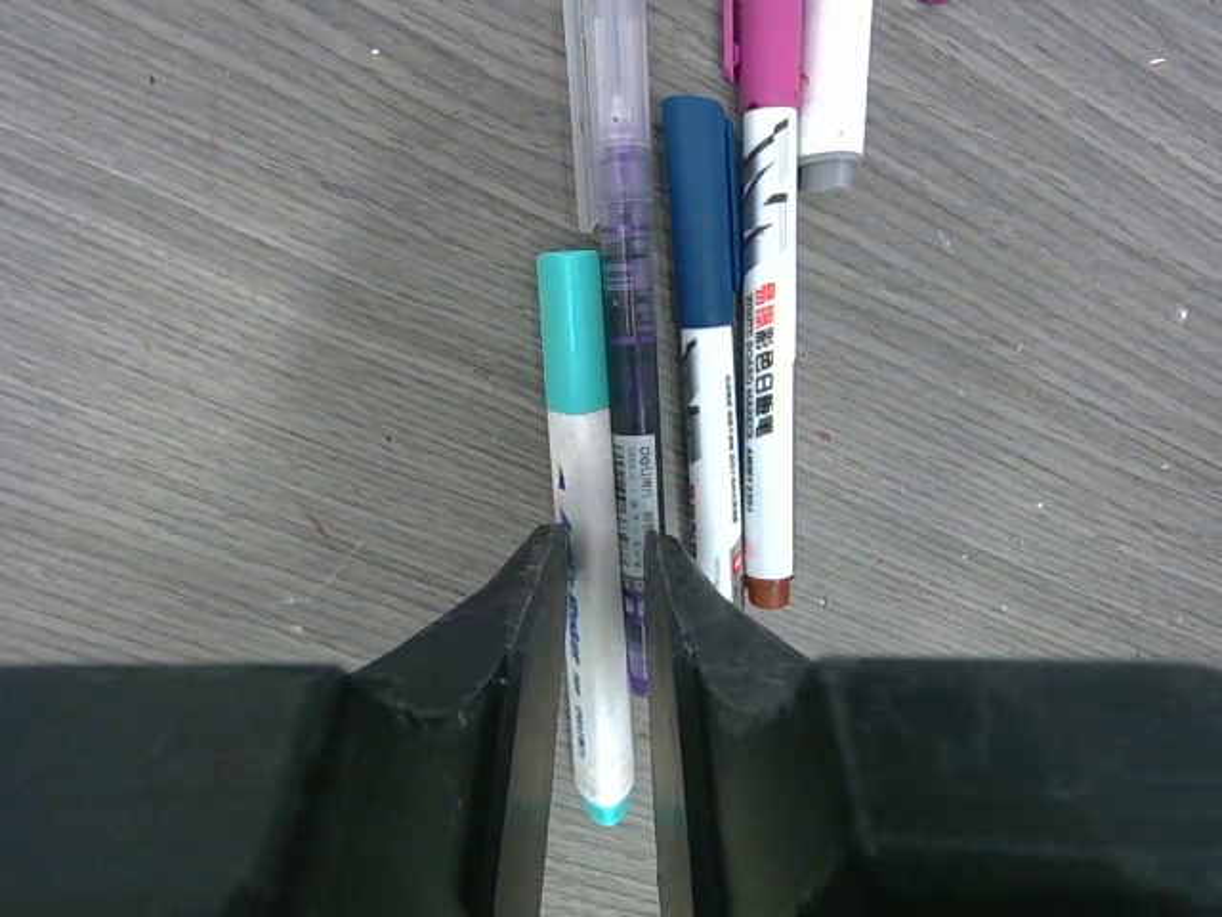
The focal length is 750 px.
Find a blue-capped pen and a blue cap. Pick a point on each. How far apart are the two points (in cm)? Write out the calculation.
Blue-capped pen: at (697, 132), depth ≈ 13.4 cm
Blue cap: at (569, 276), depth ≈ 13.5 cm
Gap in the image plane ≈ 3.5 cm
Depth gap = 13.5 − 13.4 = 0.1 cm
Total distance = √(gap in the image plane² + depth gap²) = √(3.5² + 0.1²) = 3.5 cm
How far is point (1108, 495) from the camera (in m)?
0.175
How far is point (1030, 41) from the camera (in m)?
0.149
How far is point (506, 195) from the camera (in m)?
0.143
